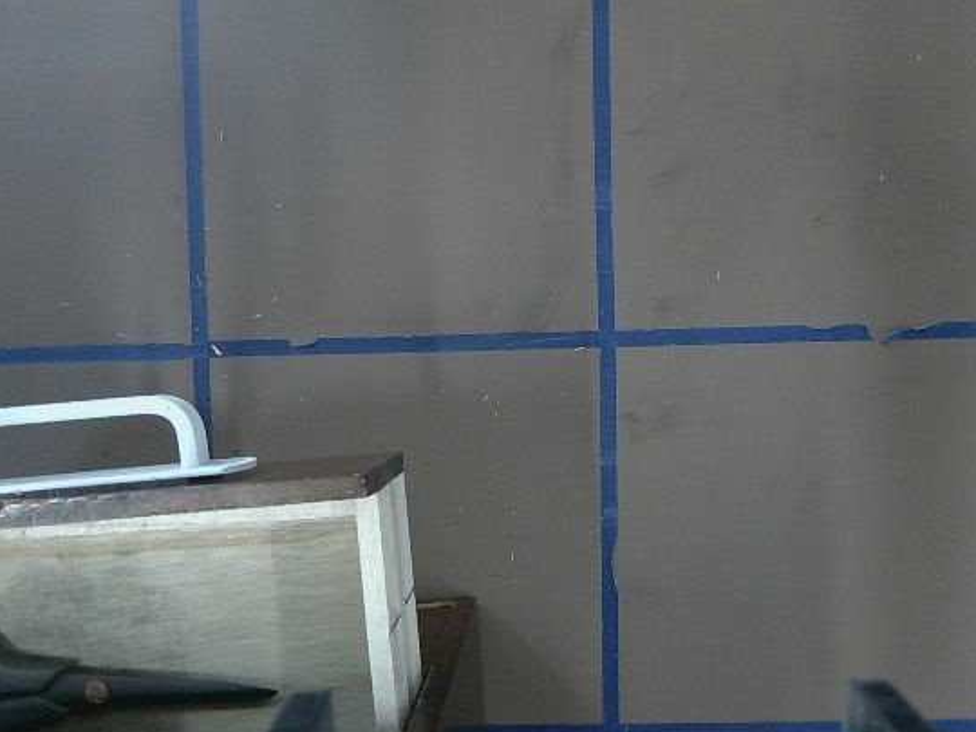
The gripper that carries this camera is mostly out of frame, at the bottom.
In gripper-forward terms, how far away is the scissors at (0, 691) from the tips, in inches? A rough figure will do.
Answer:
~8 in
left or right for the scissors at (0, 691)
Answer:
Left
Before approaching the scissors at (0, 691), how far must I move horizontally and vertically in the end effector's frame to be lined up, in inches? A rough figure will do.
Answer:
10 in left, 4 in down
